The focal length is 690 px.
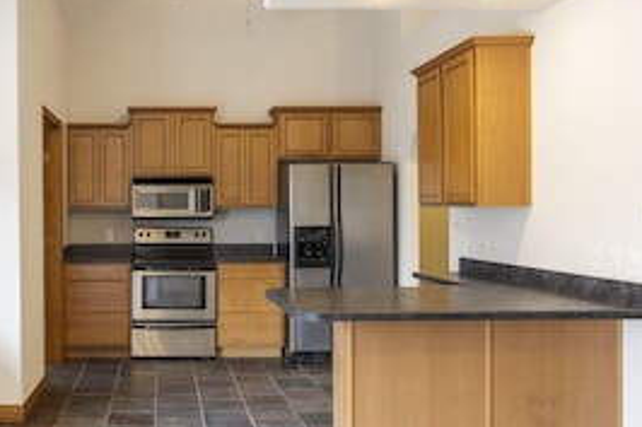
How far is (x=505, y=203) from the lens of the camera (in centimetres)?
408

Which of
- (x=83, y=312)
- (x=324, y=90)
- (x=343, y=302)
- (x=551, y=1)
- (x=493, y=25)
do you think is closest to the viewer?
(x=343, y=302)

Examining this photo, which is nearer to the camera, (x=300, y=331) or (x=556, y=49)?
(x=556, y=49)

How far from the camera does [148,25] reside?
21.7 ft

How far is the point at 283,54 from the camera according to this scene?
691 cm

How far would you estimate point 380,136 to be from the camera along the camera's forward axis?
22.3 feet

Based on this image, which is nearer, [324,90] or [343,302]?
[343,302]

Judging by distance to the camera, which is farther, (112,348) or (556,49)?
(112,348)

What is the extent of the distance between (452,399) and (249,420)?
1.50 meters

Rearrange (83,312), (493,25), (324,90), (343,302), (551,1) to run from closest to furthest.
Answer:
1. (343,302)
2. (551,1)
3. (493,25)
4. (83,312)
5. (324,90)

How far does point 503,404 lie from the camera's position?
338cm

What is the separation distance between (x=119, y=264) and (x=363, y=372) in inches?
131

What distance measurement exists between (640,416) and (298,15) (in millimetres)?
4891

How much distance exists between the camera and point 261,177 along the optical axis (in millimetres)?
6560

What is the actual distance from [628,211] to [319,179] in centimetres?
309

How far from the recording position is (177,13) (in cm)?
669

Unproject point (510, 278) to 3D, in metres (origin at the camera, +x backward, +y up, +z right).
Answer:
(-4.32, -0.38, 1.04)

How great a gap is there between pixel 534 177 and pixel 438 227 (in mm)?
3098

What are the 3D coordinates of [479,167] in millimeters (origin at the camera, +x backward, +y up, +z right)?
(-4053, 250, 812)

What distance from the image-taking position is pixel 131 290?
19.3ft

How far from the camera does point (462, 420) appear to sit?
3.34 m

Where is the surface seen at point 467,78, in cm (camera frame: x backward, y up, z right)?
(-415, 76, 77)

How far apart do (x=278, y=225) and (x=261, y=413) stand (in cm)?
233
